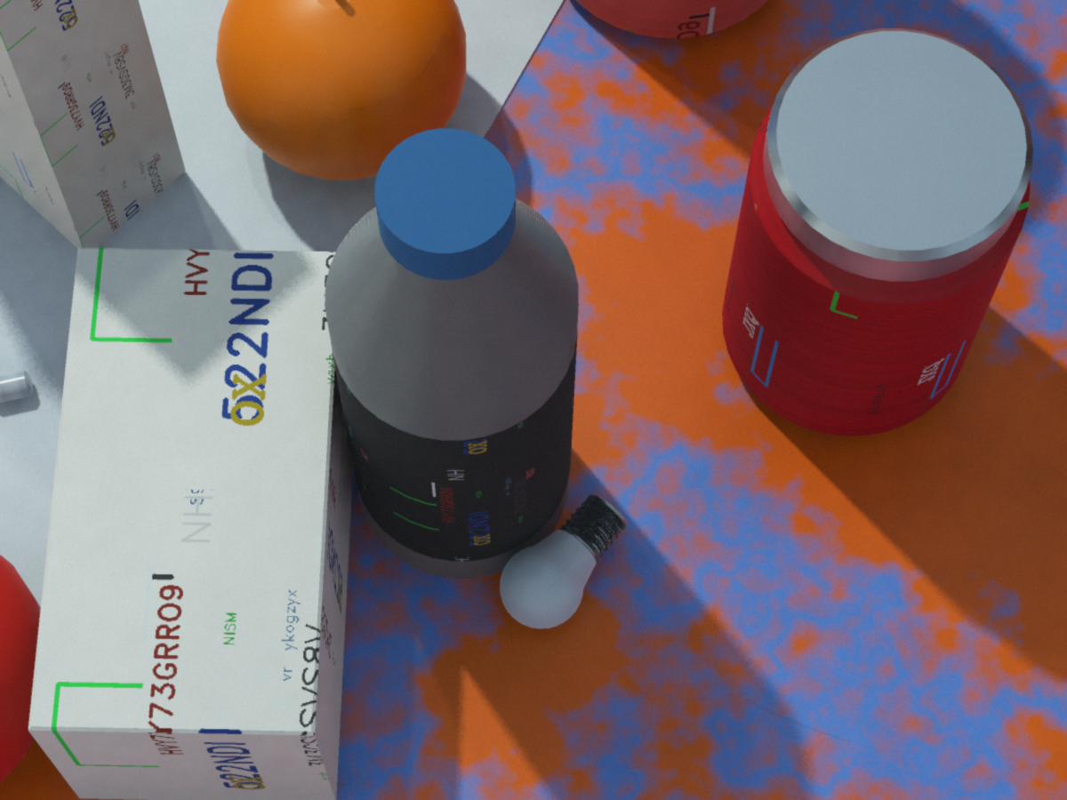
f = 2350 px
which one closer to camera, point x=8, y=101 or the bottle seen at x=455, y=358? Of the two, point x=8, y=101 and the bottle seen at x=455, y=358, the one nearest the camera is the bottle seen at x=455, y=358.
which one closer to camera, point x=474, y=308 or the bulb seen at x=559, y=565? Of the two, point x=474, y=308 and the bulb seen at x=559, y=565, the one nearest the camera is point x=474, y=308.
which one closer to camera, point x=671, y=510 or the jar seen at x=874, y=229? Of the two, point x=671, y=510 and the jar seen at x=874, y=229, the one nearest the camera is the jar seen at x=874, y=229.
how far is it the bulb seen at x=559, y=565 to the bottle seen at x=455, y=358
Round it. The vector from the bulb seen at x=559, y=565 to the bottle seen at x=455, y=358 has a length of 12 cm.
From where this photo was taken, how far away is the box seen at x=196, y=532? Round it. From where the picture was taken, the box seen at x=196, y=532 is about 57 cm away.
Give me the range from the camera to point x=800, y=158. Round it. Point x=800, y=158 is at a depth of 57 cm.
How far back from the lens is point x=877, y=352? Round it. Point x=877, y=352 has a depth from the camera of 60 cm.
